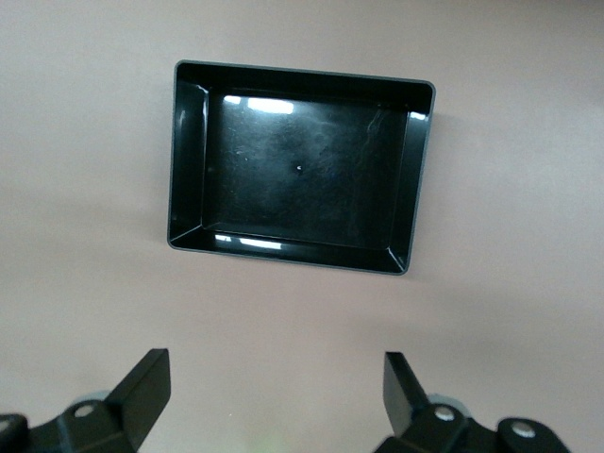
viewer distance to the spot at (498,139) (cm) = 52.8
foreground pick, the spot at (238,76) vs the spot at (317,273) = spot at (238,76)
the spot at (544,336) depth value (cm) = 56.2
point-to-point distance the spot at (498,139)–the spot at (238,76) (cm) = 38.1
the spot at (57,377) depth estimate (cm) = 63.3
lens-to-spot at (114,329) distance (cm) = 61.2
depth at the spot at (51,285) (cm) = 60.8
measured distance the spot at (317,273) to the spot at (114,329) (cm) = 35.8
